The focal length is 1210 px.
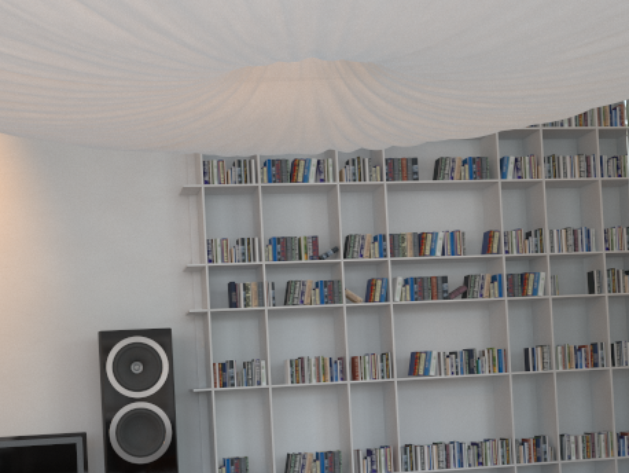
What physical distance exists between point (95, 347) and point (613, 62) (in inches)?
154

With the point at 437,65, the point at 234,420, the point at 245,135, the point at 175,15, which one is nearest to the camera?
the point at 175,15

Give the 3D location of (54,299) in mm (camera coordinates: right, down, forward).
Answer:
(-1093, 266, 5140)

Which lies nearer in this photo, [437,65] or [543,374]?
[437,65]

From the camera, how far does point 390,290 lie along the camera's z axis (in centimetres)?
518

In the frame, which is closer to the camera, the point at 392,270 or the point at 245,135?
the point at 245,135

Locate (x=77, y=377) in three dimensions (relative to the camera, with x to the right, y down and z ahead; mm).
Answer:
(-997, 594, 5112)

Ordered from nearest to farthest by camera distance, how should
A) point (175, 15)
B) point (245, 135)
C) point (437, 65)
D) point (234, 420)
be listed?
1. point (175, 15)
2. point (437, 65)
3. point (245, 135)
4. point (234, 420)

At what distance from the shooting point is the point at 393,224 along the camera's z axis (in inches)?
215

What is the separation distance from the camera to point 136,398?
4828mm

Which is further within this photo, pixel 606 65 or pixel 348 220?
pixel 348 220

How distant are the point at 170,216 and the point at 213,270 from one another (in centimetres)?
29

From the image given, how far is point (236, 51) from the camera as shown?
135 centimetres

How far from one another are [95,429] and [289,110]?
11.8 feet

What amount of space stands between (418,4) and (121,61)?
0.34m

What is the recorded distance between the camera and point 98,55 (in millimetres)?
1350

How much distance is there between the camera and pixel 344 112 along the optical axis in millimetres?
1751

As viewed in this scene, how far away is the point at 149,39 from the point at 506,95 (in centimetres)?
53

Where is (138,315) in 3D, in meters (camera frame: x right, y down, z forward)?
(-0.75, 0.34, 5.19)

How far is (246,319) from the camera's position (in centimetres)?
528

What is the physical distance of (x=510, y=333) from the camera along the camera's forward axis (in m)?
5.49

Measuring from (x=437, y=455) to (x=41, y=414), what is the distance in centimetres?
168

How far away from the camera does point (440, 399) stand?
539 cm
